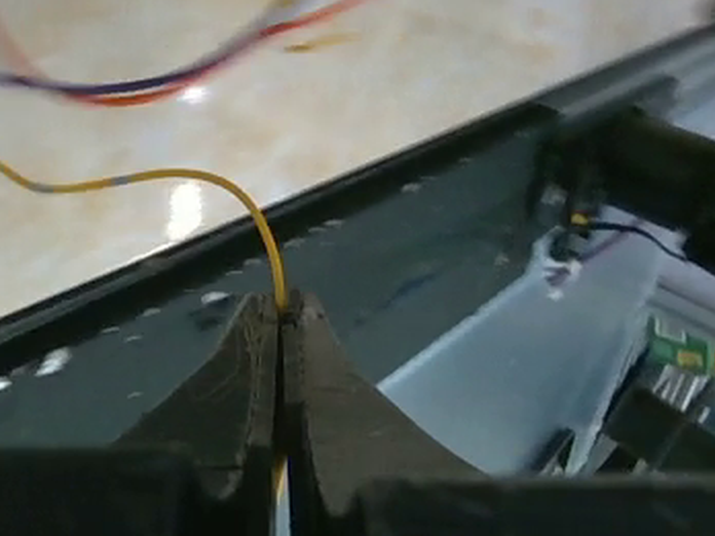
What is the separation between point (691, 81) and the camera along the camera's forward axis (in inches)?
25.50

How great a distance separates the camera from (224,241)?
28.1 centimetres

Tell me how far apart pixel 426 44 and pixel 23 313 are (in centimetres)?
19.0

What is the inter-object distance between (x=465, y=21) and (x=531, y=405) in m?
0.43

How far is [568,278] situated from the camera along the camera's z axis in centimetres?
60.8

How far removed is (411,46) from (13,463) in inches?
11.79

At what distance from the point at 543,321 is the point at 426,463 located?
0.60 meters

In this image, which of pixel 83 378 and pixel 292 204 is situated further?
pixel 292 204

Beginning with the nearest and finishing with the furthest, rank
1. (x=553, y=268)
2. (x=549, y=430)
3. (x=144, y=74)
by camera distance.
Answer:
(x=144, y=74)
(x=553, y=268)
(x=549, y=430)

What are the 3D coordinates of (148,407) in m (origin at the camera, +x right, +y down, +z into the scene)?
(-0.074, 0.049, 0.282)

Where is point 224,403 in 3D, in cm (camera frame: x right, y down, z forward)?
(-1.5, 1.6, 9.3)

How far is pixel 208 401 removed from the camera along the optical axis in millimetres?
93

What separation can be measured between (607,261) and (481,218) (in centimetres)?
28.3

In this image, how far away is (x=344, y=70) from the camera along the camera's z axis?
0.945ft

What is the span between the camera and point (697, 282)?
87.5 cm

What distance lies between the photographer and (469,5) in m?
0.34

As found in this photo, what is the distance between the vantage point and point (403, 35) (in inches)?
12.12

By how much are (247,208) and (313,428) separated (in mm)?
201

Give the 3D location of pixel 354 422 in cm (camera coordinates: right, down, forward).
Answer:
(-0.1, 1.7, 8.8)

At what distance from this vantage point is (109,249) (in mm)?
236

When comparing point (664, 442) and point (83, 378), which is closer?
point (83, 378)

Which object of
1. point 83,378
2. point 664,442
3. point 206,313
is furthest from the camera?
point 664,442

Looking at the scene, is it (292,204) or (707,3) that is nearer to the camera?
(292,204)
